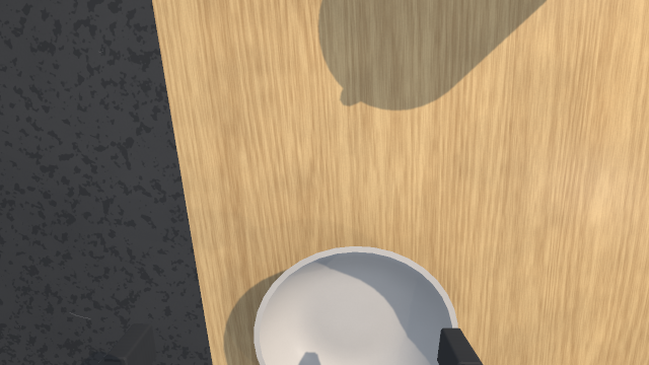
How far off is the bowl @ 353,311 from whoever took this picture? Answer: 0.182 metres
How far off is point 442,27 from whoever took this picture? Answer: 0.152 metres
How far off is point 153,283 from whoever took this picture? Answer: 0.185 metres
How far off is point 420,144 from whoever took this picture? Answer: 0.164 metres
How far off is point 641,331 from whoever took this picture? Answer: 0.185 metres
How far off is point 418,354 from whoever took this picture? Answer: 0.178 metres
